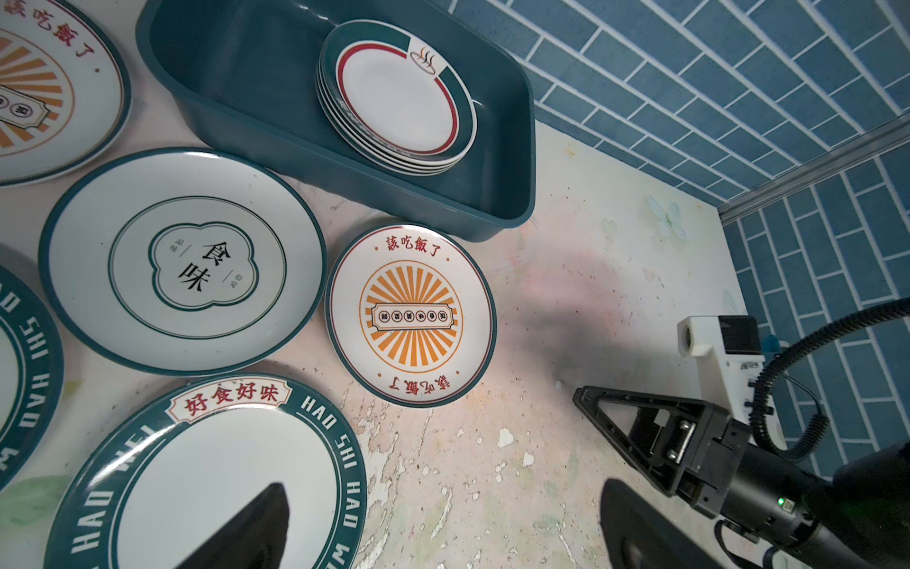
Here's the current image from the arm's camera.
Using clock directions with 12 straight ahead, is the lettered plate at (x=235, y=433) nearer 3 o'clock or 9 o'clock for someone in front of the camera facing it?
3 o'clock
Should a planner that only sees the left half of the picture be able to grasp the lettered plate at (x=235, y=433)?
yes
